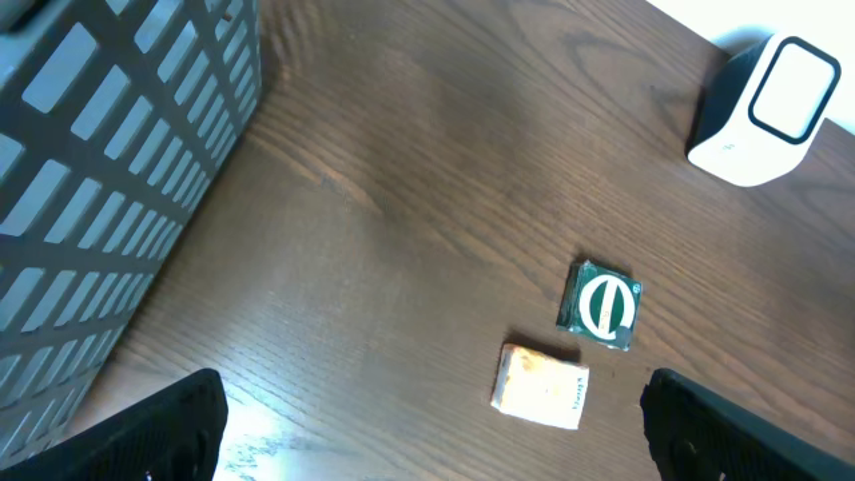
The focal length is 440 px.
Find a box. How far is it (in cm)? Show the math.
Pixel: (543, 388)
Edges: (497, 376), (584, 398)
Size in pixels = √((584 - 497)² + (398 - 376)²) = 90 px
Physical size ≈ 7.3 cm
Depth = focal length × physical size / size in pixels = 440 × 7.3 / 90 = 35.7 cm
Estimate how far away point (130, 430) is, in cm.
7.1
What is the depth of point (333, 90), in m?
0.38
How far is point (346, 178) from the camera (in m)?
0.37
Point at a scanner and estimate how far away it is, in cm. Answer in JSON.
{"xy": [762, 108], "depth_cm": 39.7}
